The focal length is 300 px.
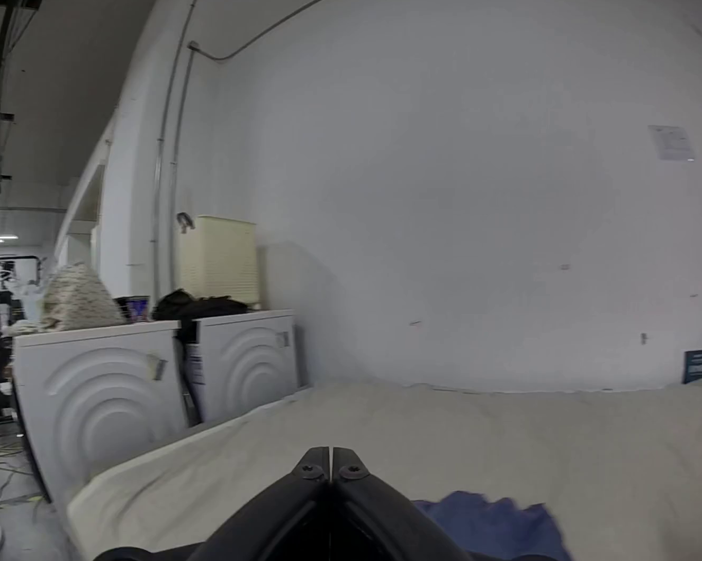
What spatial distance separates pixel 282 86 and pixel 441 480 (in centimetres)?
221.0

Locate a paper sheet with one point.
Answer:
[670, 141]

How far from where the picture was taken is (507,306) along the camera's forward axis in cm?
108.9

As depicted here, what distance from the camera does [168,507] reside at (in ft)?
1.220

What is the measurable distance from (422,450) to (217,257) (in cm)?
125.2

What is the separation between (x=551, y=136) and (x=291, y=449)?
145.7 centimetres

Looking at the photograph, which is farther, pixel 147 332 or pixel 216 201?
pixel 216 201

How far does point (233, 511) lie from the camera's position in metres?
0.389

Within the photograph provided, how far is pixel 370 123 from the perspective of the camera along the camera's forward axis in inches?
55.60

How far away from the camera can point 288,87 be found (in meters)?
1.718

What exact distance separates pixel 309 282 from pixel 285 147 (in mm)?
852

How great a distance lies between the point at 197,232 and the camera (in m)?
1.345

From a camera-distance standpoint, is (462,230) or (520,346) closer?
(520,346)

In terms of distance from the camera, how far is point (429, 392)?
1.056m

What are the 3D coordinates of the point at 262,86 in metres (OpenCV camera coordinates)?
(-0.607, -1.429, 1.854)

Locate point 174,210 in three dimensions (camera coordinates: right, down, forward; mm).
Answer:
(-1192, -513, 1806)

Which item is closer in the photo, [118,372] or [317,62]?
[118,372]

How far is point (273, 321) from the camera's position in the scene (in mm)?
1347
